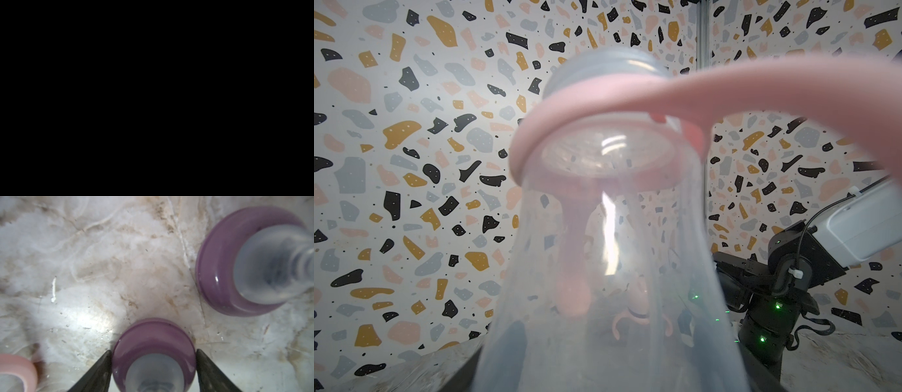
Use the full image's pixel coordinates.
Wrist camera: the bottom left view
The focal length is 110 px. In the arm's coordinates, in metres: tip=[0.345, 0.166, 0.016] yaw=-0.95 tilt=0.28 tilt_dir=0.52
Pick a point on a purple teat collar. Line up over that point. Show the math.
Purple teat collar: at (153, 331)
Spot straight below the gripper: (155, 356)
Gap right in the picture ≈ -0.002 m
Gap up in the picture ≈ 0.028 m
Picture right, in the arm's axes = (cos(yaw), sin(yaw)) = (cos(-0.95), sin(-0.95)) = (0.582, -0.813)
Picture up, in the arm's axes = (-sin(yaw), cos(yaw)) = (0.813, 0.582)
Move = gap right · picture right + gap up · picture up = -0.002 · (0.582, -0.813) + 0.028 · (0.813, 0.582) = (0.022, 0.018) m
New position = tip + move = (0.345, 0.166) + (0.022, 0.018) = (0.367, 0.184) m
Distance to move = √(0.022² + 0.018²) = 0.028 m
Already lined up (within 0.02 m)? 0.028 ≥ 0.02, so no
